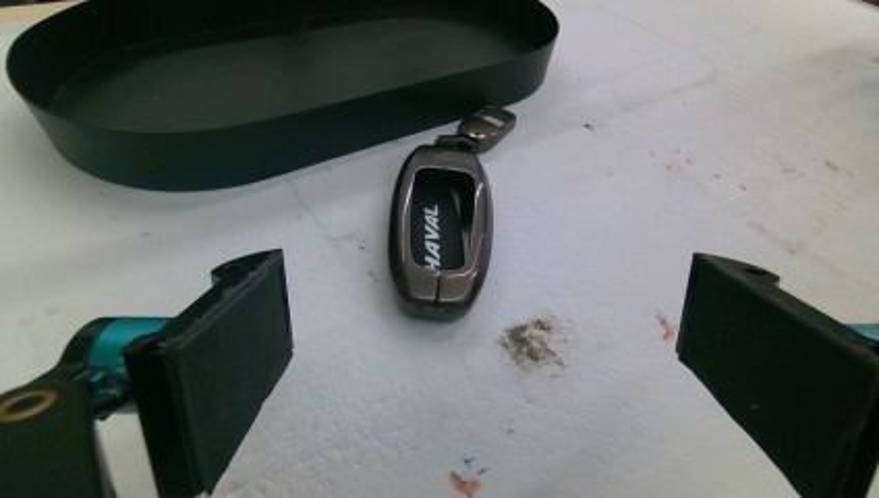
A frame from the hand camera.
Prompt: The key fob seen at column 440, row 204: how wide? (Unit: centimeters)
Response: 3.9 centimeters.

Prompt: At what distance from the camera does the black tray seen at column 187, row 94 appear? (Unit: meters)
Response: 0.244 meters.

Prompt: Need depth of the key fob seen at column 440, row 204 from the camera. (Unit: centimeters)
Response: 19.3 centimeters.

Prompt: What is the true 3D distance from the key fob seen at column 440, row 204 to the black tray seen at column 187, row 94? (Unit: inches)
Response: 6.3 inches.

